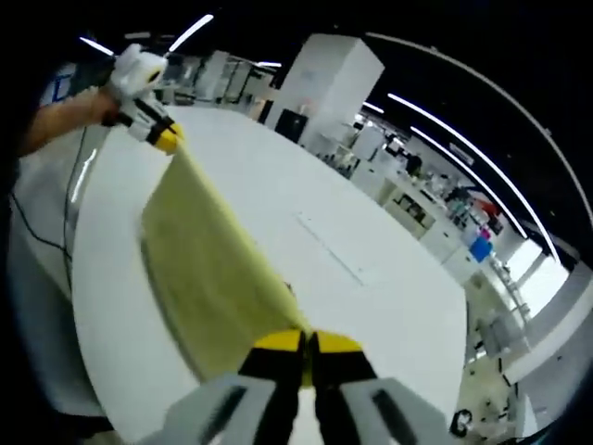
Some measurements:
Operator: Distance from camera: which is greater, pixel (239,105) or pixel (307,172)?
Robot: pixel (239,105)
Operator: Estimate depth: pixel (339,135). In metres, please. Digits only.
Robot: 2.35
Operator: From pixel (306,99), how far is pixel (307,172)? In metres, please. Digits only.
Robot: 2.31
Operator: How far away does pixel (306,99) sit from the point where this was shot? In metres, please. Digits only.
Robot: 2.37
